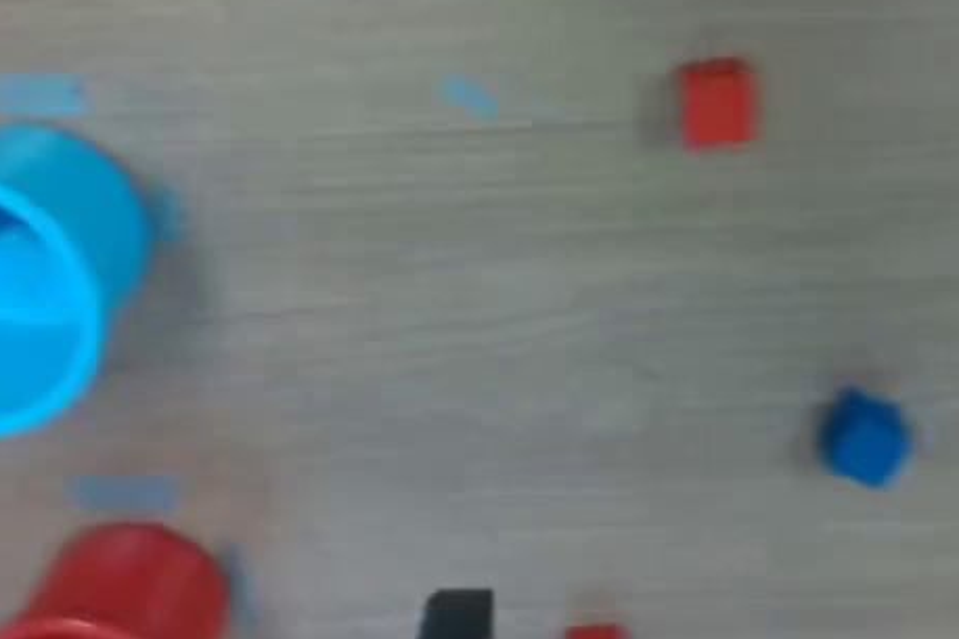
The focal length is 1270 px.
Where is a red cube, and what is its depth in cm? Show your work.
Location: (717, 89)
Edges: (715, 60), (721, 146)
Span in pixels = √((721 - 715)² + (146 - 60)²) = 86 px
True span ≈ 3.2 cm
Distance from the camera = focal length × true span / span in pixels = 1270 × 3.2 / 86 = 47.3 cm
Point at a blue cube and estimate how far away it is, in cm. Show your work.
Location: (865, 436)
Edges: (823, 421), (907, 454)
Span in pixels = √((907 - 823)² + (454 - 421)²) = 90 px
True span ≈ 3.6 cm
Distance from the camera = focal length × true span / span in pixels = 1270 × 3.6 / 90 = 50.8 cm
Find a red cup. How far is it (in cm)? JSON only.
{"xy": [130, 598], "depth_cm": 50.2}
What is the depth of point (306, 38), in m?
0.47
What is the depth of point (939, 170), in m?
0.49
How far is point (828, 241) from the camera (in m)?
0.50
